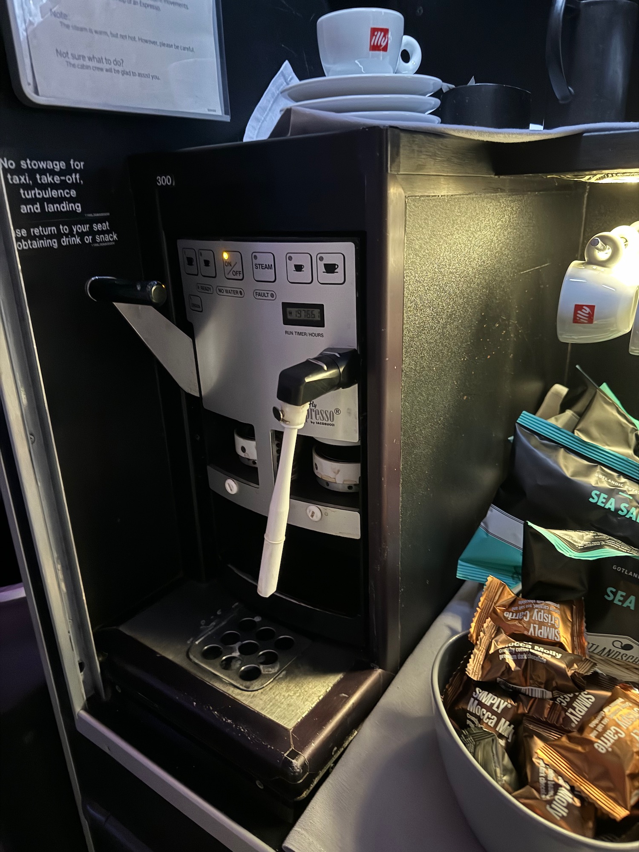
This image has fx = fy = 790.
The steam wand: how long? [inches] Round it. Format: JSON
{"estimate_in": 7}
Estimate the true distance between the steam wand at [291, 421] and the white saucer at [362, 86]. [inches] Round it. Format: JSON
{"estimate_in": 11}
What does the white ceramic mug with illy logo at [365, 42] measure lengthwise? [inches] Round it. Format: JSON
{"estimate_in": 3}
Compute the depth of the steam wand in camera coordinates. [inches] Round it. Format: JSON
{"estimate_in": 22}
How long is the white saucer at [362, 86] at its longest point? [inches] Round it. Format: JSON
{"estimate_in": 5}
